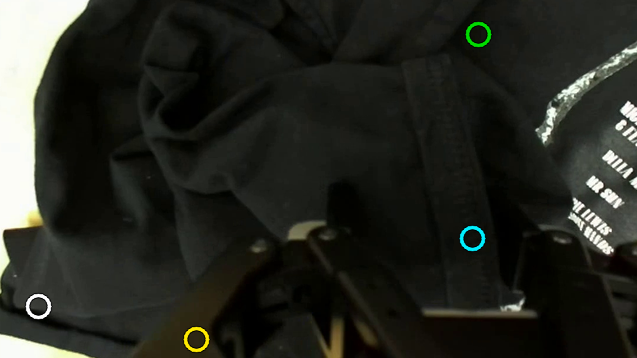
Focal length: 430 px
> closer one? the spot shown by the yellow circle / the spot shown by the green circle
spot shown by the yellow circle
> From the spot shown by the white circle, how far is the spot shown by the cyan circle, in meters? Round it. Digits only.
0.23
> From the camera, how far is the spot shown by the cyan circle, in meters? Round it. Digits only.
0.13
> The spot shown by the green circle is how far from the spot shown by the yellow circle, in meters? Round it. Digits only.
0.16
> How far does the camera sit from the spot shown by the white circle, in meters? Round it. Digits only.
0.24
